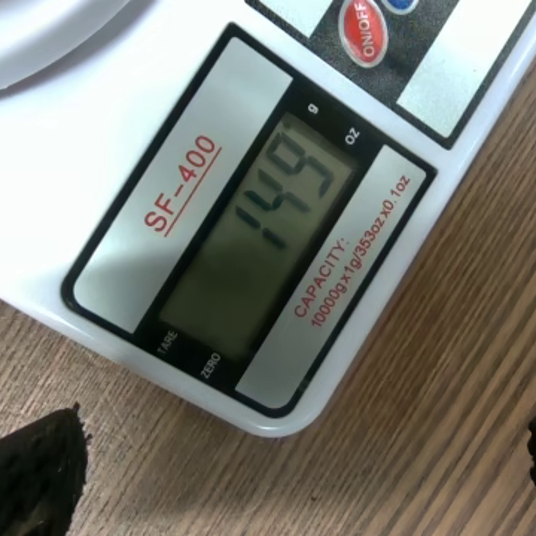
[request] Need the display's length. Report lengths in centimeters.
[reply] approx. 5.1 centimetres
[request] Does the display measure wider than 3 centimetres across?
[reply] nope
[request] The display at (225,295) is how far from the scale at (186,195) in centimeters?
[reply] approx. 2.2 centimetres
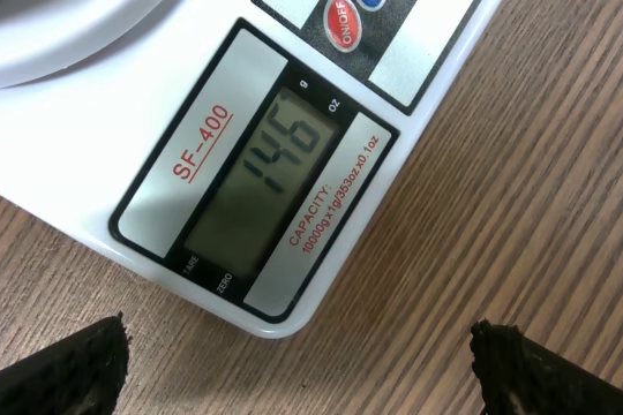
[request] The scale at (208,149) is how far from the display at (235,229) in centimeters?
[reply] approx. 2.3 centimetres
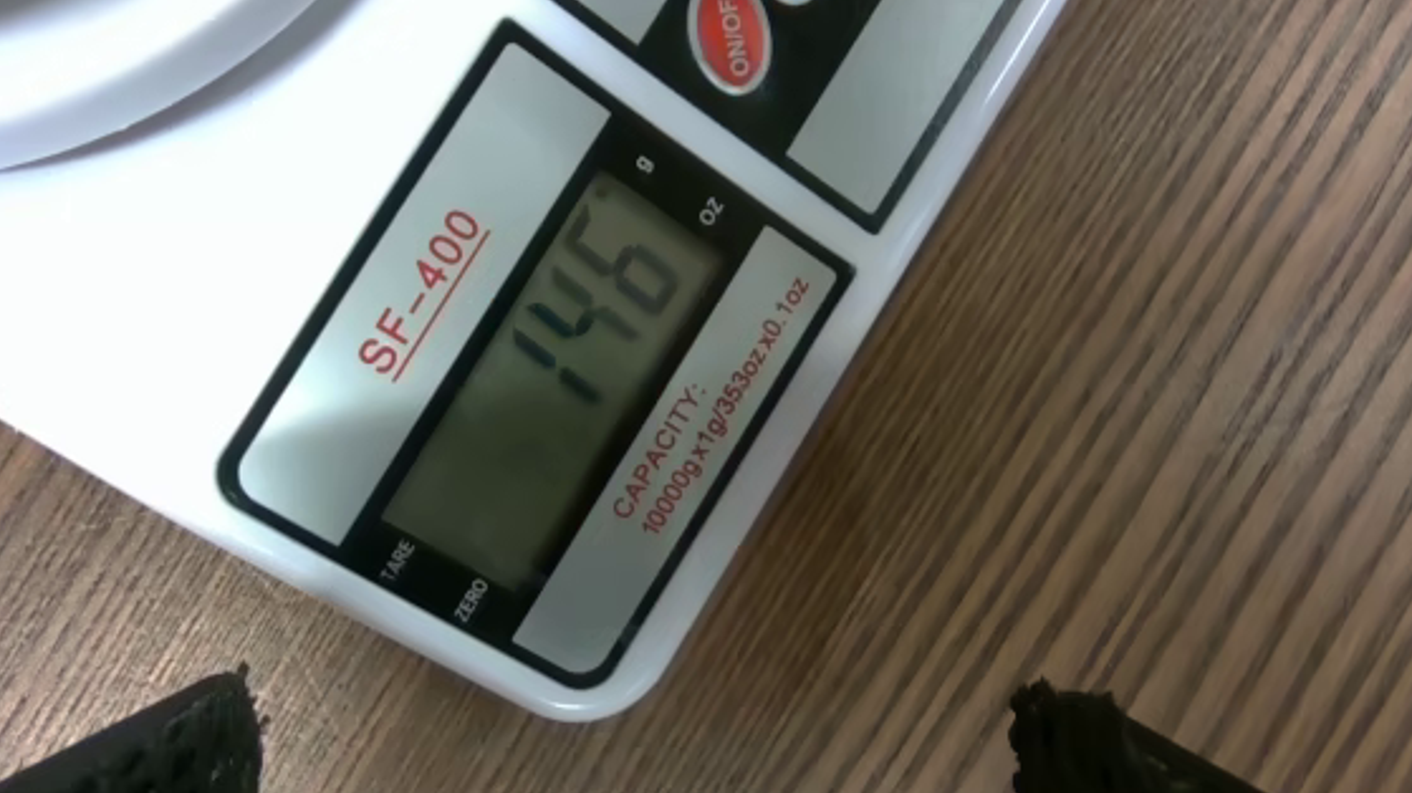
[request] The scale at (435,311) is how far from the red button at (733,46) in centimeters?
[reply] approx. 5.1 centimetres
